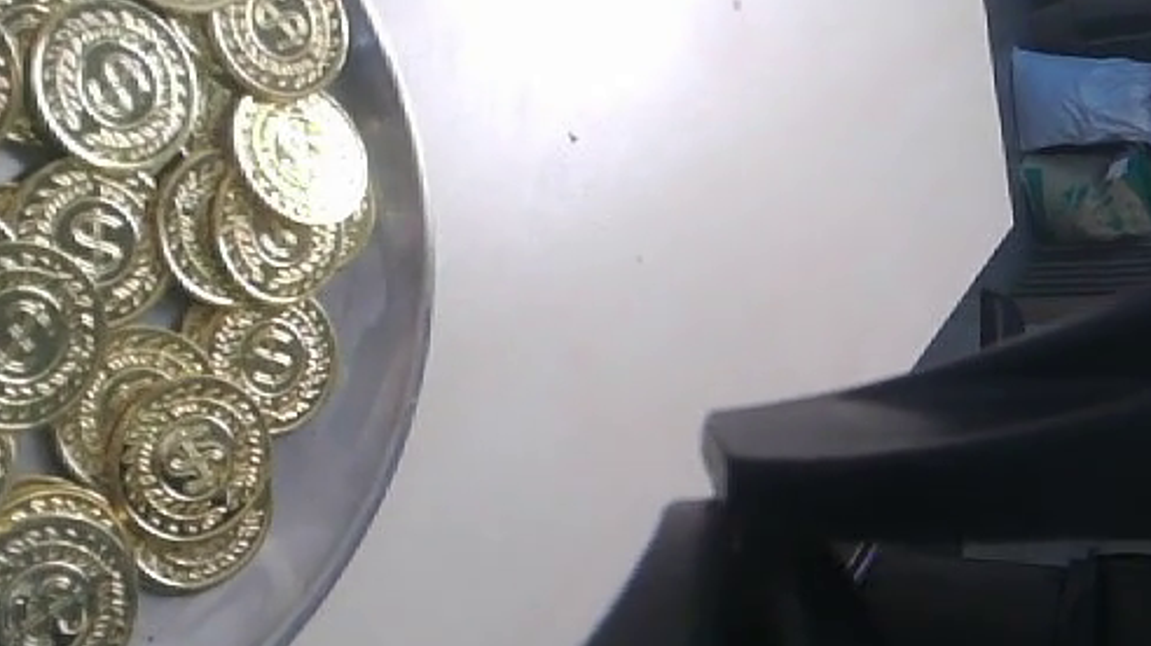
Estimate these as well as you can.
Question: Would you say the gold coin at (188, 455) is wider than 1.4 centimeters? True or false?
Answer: True

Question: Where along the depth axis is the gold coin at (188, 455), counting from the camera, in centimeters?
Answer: 23.0 centimeters

